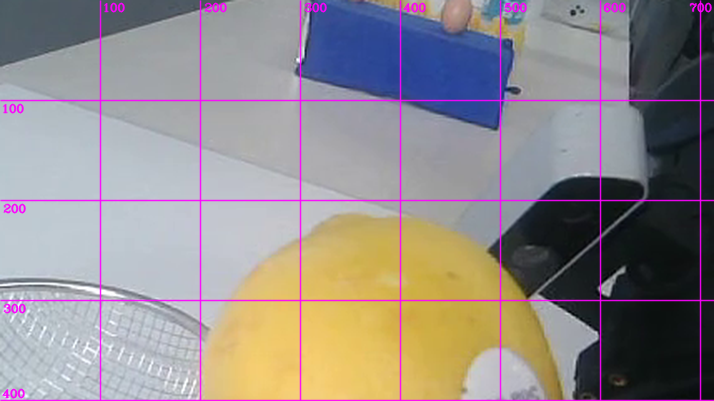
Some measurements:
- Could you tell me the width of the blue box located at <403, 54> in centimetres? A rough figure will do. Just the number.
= 11
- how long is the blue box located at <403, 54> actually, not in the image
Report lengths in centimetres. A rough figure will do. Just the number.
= 28
